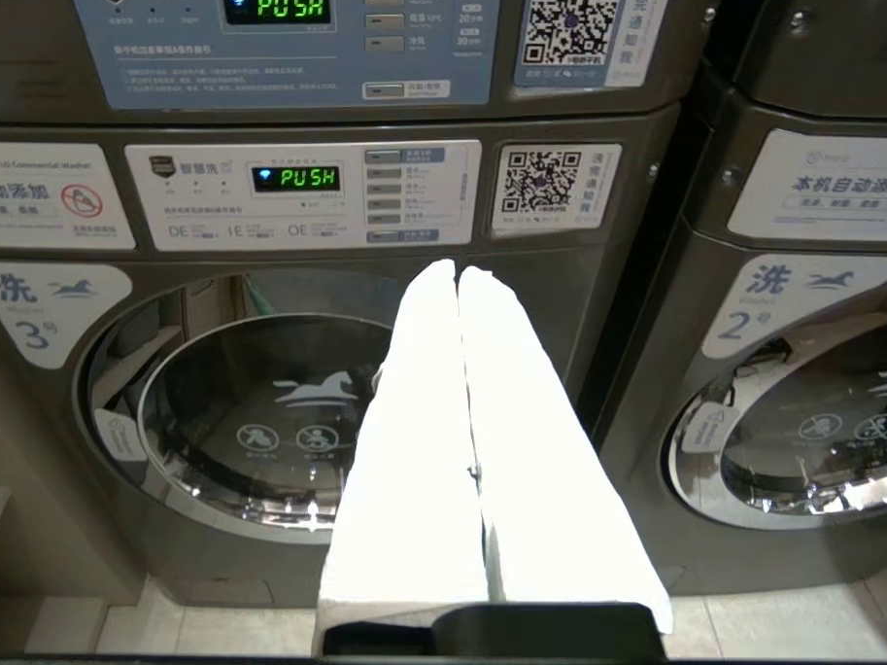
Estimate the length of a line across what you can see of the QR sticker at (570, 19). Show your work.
Physical size ≈ 6.4 cm
Edges: (526, 19), (614, 19)
Size in pixels = 614 - 526 = 88 px
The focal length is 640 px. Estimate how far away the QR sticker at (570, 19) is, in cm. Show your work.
Distance from the camera = focal length · physical size / size in pixels = 640 · 6.4 / 88 = 46.5 cm
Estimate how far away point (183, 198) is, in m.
0.531
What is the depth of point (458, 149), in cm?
51.2
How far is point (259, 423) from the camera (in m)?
0.799
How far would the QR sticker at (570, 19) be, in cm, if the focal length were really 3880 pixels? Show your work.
Distance from the camera = focal length · physical size / size in pixels = 3880 · 6.4 / 88 = 282.2 cm
